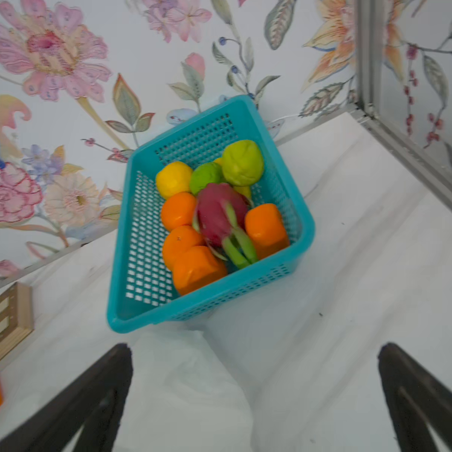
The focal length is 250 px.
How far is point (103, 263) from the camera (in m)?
0.513
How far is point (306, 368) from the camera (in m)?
0.290
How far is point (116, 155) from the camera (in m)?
0.518
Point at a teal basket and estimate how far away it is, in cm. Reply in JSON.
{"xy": [144, 300], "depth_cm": 34.5}
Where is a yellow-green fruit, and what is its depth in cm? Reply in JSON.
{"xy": [242, 157], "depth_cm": 40.2}
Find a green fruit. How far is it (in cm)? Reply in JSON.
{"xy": [207, 174], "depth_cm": 45.1}
